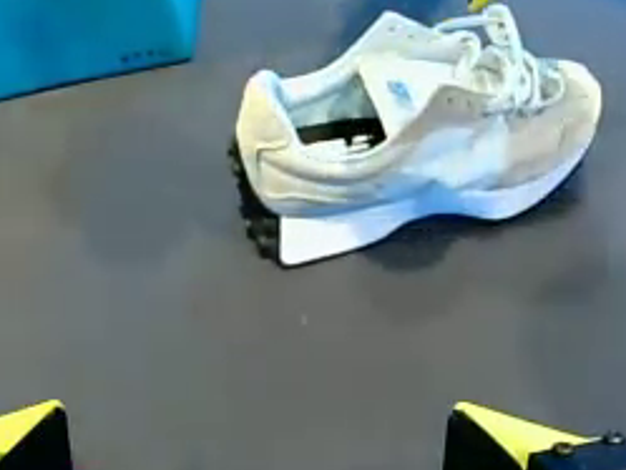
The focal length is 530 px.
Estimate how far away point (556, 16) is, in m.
0.491
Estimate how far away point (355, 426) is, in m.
0.287
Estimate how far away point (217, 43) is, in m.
0.535
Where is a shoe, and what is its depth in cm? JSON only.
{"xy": [418, 124], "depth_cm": 29.0}
